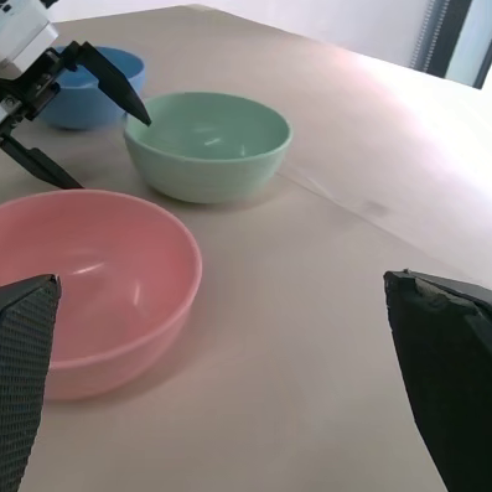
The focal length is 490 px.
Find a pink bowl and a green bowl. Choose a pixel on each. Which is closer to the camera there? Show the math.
Pink bowl: pixel (125, 260), depth ≈ 29.5 cm
Green bowl: pixel (211, 149), depth ≈ 42.5 cm
Comparison: 29.5 < 42.5
Closer: pink bowl
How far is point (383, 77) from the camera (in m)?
0.665
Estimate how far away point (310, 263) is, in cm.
32.7
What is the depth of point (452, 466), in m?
0.076
